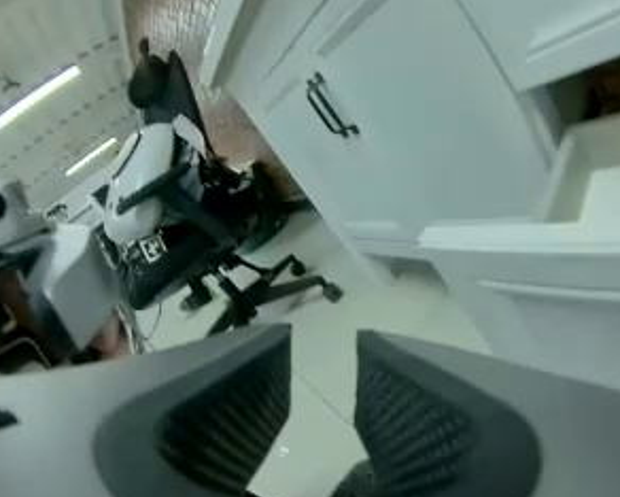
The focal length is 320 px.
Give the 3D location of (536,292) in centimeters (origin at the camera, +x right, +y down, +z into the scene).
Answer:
(12.9, 3.1, 16.8)

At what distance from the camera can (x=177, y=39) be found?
1505 millimetres

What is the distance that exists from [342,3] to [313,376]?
2.809ft

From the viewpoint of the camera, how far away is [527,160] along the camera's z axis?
316 mm

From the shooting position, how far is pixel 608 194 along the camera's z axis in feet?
0.873

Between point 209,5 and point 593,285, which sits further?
point 209,5

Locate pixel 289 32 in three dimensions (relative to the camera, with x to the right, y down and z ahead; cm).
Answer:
(-3.5, -33.2, 42.5)

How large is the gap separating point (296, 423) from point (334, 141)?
0.686 meters

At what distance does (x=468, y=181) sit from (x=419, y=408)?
1.302 feet

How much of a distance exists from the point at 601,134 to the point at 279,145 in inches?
25.10

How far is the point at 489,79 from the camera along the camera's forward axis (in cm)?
27.5

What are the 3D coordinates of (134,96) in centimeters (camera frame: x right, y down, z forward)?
(-67.0, -53.3, 102.9)

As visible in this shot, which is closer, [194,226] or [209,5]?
[194,226]

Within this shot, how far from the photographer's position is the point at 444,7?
0.245 metres

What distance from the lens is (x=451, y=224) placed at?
1.639 ft

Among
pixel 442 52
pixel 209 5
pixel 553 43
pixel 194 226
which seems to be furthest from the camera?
pixel 209 5

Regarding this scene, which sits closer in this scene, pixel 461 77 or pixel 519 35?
pixel 519 35

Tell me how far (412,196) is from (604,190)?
29.1 cm

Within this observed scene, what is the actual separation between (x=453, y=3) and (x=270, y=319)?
3.770 feet

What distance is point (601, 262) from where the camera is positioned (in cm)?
11.7

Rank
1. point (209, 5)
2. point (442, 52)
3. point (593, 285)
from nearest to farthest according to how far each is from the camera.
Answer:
point (593, 285) → point (442, 52) → point (209, 5)

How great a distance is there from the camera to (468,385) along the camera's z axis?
0.253 feet

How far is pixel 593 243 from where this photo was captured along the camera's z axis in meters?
0.118
